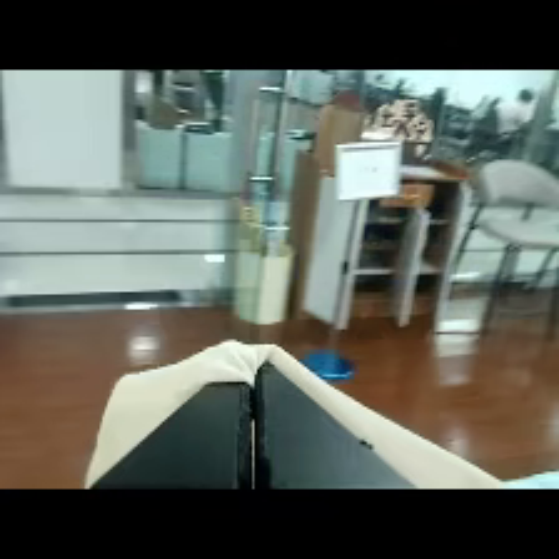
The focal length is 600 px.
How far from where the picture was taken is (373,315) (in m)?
2.739

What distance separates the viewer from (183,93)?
2.403m

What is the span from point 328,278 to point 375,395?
0.522 metres

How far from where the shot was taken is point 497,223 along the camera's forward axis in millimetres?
2714

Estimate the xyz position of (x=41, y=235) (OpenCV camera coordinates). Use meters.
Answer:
(-0.912, -0.224, 2.498)

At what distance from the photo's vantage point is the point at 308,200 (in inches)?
95.33

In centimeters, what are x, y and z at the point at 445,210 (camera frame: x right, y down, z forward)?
(80.4, -34.1, 260.1)

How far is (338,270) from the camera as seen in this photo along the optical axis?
7.837ft

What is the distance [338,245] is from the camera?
2351 millimetres

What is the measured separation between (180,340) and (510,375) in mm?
1354

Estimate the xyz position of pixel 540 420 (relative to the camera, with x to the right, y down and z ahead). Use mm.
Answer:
(1016, 476, 2175)

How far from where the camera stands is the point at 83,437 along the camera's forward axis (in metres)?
1.821

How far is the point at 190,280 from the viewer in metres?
2.759

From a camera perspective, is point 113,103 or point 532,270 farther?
point 532,270

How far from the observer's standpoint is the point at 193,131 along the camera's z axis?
2.474 metres

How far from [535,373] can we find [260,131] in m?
1.529

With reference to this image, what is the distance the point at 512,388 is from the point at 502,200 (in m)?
0.866

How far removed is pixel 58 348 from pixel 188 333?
517 mm

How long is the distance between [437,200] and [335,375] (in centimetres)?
90.8
